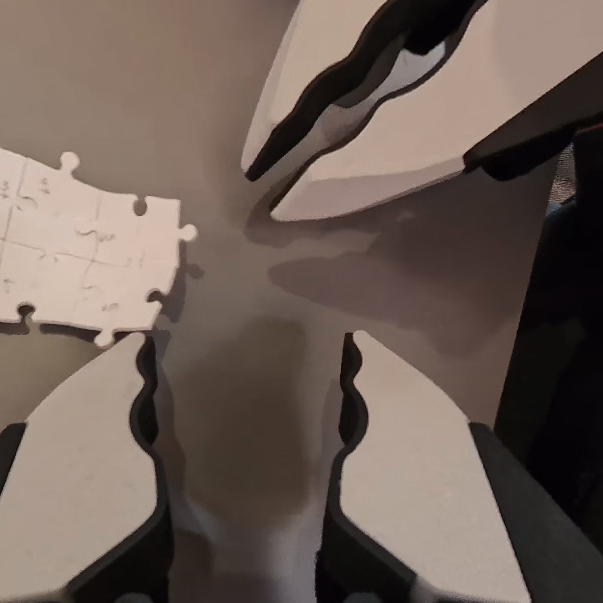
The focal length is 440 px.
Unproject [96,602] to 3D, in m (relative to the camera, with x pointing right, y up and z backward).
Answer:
(-0.030, -0.044, -0.055)

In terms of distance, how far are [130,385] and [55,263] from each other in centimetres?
6.8

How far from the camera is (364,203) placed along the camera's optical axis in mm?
138

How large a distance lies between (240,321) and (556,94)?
0.108m

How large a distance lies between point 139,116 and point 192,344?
0.089 metres

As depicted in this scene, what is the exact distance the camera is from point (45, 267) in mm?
137

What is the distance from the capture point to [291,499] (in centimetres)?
15.0

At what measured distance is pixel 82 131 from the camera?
0.162 meters

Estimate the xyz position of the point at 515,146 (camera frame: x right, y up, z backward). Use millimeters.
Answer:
(51, 37, -122)

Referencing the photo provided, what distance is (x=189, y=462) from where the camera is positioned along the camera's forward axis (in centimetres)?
14.1

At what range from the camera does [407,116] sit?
12.8 cm

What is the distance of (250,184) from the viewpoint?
0.593ft

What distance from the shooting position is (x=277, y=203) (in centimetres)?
14.5

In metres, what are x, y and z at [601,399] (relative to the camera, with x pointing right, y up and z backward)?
(0.126, -0.043, -0.197)

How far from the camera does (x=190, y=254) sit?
0.164 meters
